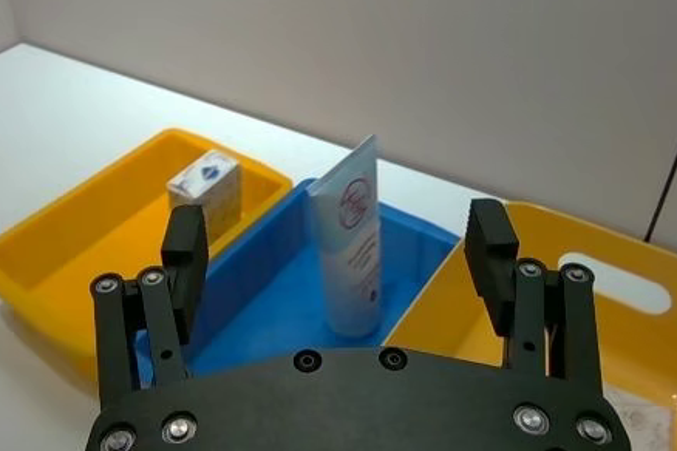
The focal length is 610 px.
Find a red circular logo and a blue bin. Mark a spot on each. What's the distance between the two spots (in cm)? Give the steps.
Red circular logo: pixel (353, 204), depth ≈ 43.9 cm
Blue bin: pixel (260, 312), depth ≈ 55.4 cm
Gap across the image ≈ 13.3 cm
Depth gap = 55.4 - 43.9 = 11.5 cm
Distance = sqrt(gap across the image^2 + depth gap^2) = sqrt(13.3^2 + 11.5^2) = 17.6 cm
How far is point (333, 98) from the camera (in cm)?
72.7
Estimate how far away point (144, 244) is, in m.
0.629
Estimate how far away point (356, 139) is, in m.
0.746
